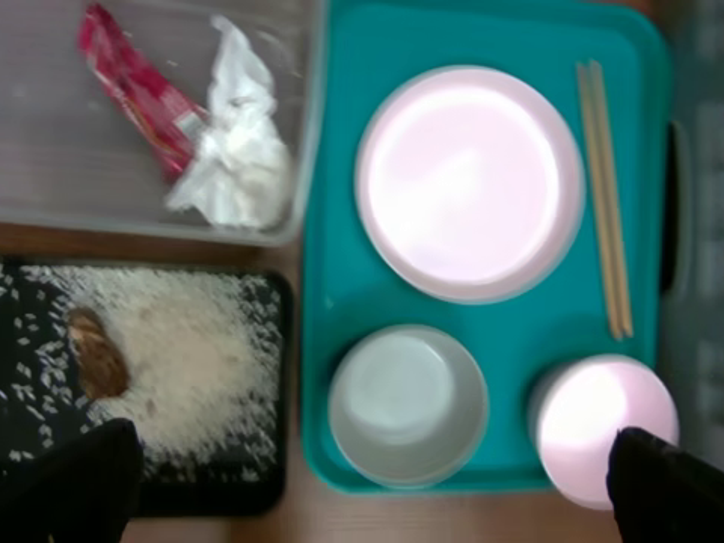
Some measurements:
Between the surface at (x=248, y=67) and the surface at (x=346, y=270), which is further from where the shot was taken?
The surface at (x=346, y=270) is farther.

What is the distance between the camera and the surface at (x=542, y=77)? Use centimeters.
The surface at (x=542, y=77) sits about 41.2 cm away.

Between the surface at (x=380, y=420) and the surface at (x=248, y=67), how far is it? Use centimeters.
They're about 29.1 cm apart.

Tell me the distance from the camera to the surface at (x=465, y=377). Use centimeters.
Roughly 39.1 cm.

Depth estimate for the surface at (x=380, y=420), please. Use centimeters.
It's roughly 40.8 cm from the lens.

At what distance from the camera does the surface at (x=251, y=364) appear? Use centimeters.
Maybe 39.3 cm.

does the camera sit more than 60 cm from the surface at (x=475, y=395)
No.

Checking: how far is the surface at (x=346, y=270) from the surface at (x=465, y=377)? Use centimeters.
Somewhere around 12.9 cm.

